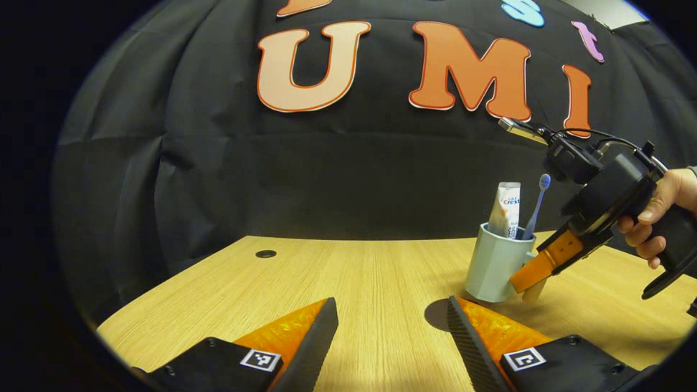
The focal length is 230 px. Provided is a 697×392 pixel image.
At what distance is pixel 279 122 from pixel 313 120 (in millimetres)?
102

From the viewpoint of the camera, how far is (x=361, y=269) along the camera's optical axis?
0.47 m

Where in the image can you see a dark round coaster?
[436,314]

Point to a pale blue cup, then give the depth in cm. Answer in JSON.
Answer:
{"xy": [495, 262], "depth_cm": 25.3}

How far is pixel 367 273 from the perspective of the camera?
0.45 metres

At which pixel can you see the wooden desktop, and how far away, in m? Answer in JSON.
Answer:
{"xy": [362, 276], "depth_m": 0.439}

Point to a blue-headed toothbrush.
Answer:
(538, 205)

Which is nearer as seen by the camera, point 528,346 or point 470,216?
point 528,346

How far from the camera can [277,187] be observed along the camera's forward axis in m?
0.63

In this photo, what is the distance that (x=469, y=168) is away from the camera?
0.54 metres

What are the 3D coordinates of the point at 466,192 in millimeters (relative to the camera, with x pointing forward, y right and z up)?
(566, 324, 13)

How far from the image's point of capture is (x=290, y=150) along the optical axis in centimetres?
59.8

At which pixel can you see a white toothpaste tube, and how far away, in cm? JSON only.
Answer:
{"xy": [508, 208], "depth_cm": 25.3}

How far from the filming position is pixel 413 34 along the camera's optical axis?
0.46m

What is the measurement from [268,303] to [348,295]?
145 millimetres

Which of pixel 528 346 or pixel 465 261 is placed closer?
pixel 528 346

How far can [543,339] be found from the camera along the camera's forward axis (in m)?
0.06

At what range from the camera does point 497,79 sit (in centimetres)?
45.5

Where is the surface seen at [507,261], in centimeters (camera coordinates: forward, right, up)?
(24.2, 21.2, -10.3)

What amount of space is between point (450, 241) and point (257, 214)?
0.59m

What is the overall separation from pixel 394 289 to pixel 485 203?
1.326 feet

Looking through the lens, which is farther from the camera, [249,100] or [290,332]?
[249,100]
